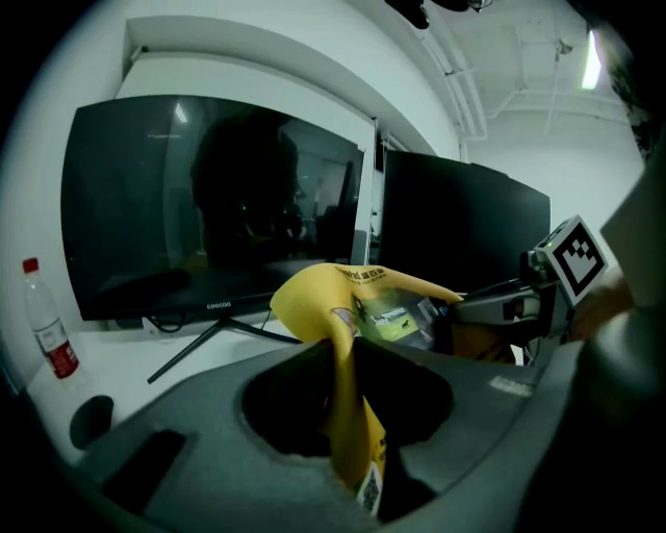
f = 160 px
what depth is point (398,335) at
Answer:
6.0 inches
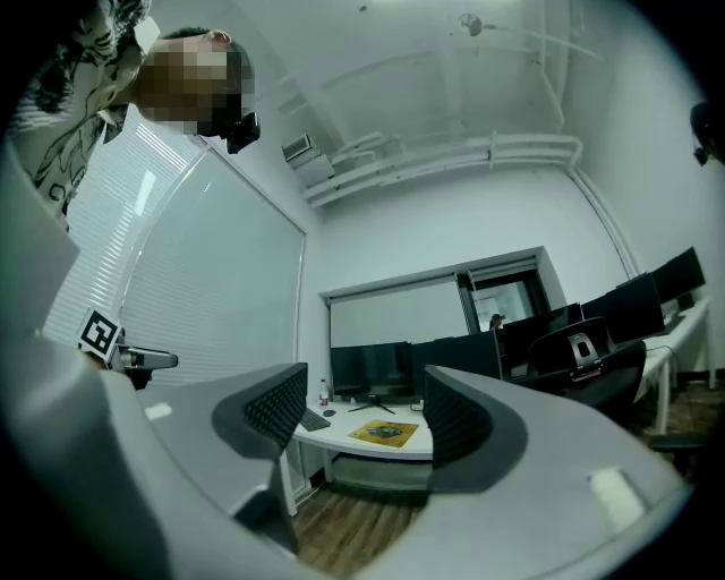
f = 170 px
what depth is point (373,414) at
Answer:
36.7 inches
